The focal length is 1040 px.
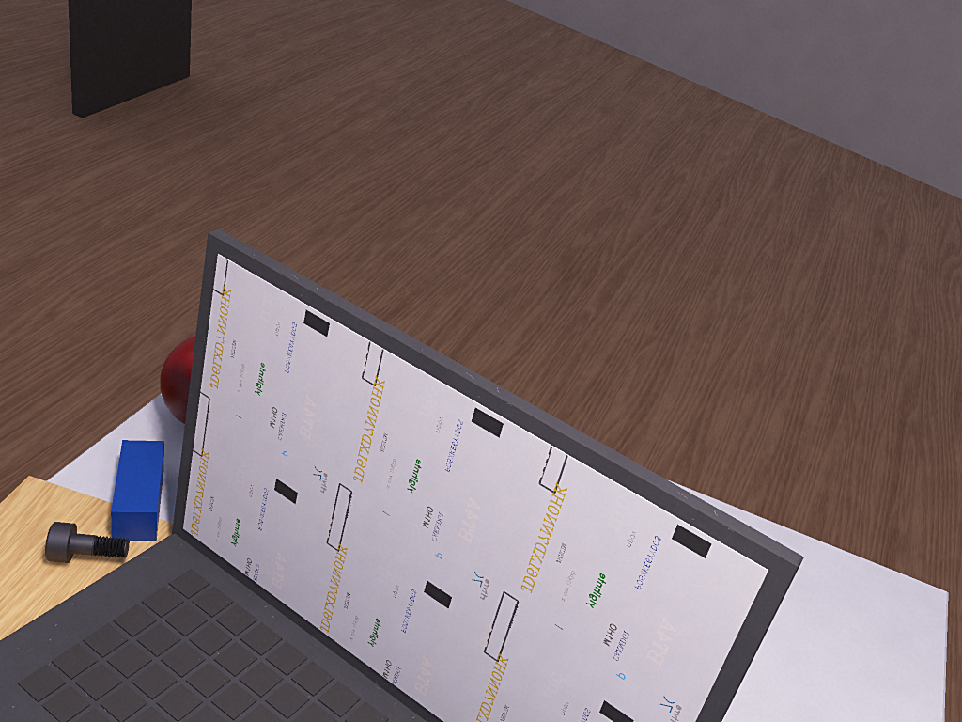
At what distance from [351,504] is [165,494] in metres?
0.194

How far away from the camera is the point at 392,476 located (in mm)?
504

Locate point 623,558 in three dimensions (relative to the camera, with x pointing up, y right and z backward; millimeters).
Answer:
(-84, 61, -442)

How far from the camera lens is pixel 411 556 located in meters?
0.513

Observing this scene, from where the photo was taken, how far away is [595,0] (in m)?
3.906

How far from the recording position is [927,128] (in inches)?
126.83

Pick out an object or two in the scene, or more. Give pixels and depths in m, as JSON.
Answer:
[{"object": "block", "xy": [138, 491], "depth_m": 0.627}]

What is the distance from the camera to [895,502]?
6.057ft

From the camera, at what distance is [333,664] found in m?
0.562

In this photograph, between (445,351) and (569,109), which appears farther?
(569,109)

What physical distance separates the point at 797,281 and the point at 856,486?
30.81 inches

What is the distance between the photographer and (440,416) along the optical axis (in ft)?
1.563

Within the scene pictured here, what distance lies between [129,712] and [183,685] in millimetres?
29

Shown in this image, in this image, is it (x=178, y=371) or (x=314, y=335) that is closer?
(x=314, y=335)

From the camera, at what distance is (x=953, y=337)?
7.942 feet

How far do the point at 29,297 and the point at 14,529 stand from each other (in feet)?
4.585

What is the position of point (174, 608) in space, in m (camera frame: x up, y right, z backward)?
(-0.137, -0.169, -0.574)

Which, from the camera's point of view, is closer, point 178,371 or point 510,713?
point 510,713
